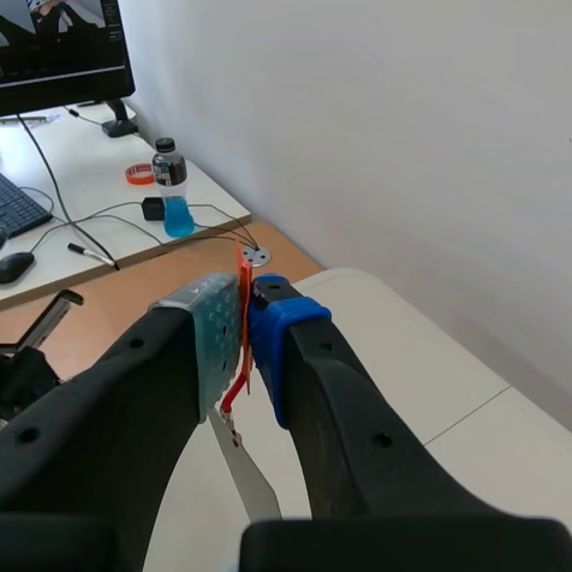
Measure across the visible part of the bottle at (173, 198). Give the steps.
True span ≈ 22.6 cm
Endpoints: (165, 137), (179, 237)
Span in pixels = √((179 − 165)² + (237 − 137)²) = 101 px
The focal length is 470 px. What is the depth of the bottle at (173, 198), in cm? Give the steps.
Depth = focal length × true span ÷ span in pixels = 470 × 22.6 ÷ 101 = 105.2 cm
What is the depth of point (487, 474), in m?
0.44
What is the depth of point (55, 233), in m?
1.09
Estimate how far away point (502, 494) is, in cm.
42.1
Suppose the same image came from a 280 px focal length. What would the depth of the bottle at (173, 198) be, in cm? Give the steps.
Depth = focal length × true span ÷ span in pixels = 280 × 22.6 ÷ 101 = 62.7 cm
